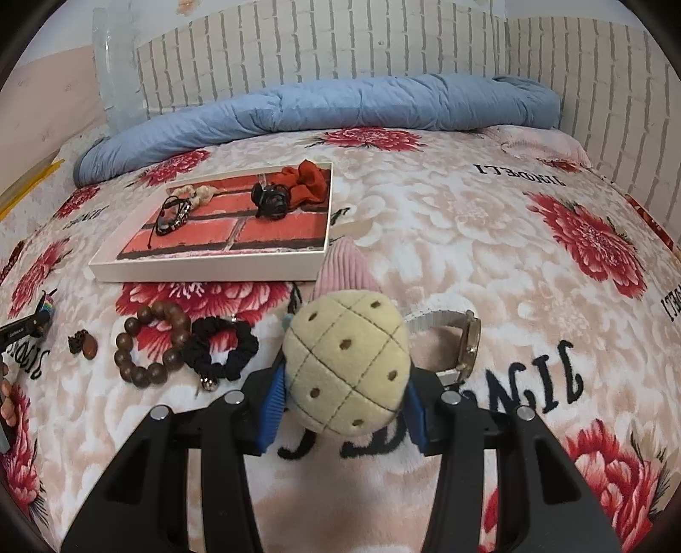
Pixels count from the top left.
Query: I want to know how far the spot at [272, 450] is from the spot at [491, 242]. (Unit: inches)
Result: ~12.0 inches
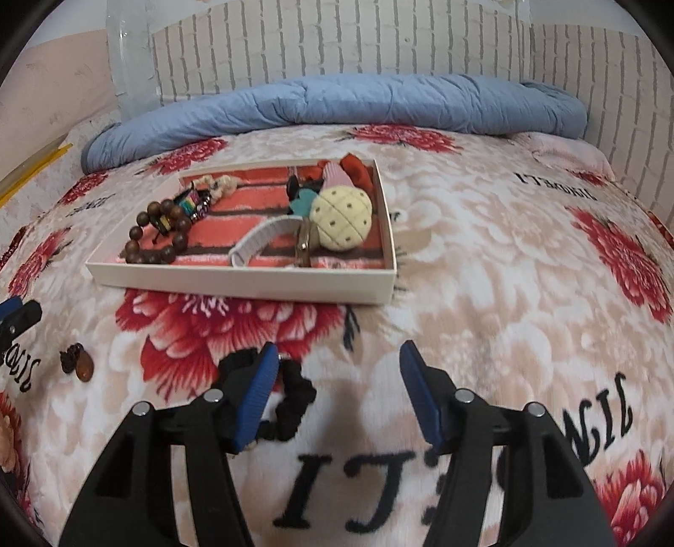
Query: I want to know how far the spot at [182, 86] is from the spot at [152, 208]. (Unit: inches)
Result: ~45.4 inches
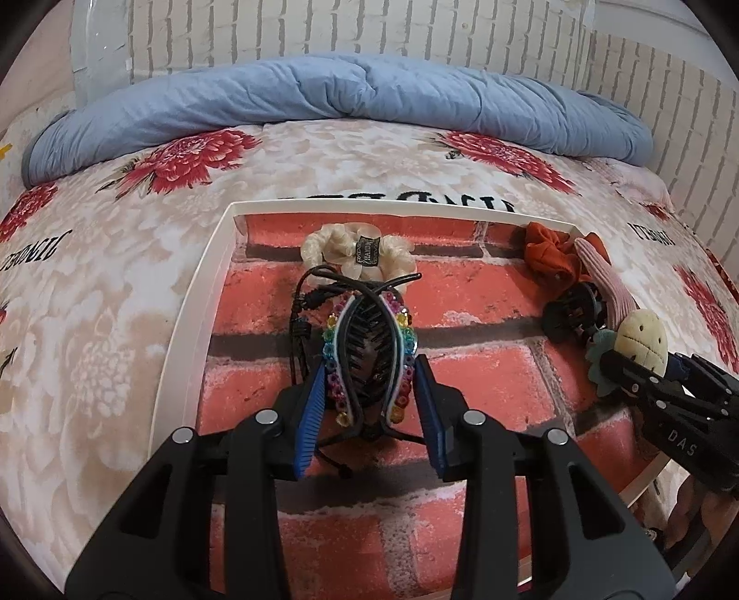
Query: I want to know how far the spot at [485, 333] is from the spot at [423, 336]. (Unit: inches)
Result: ~1.7 inches
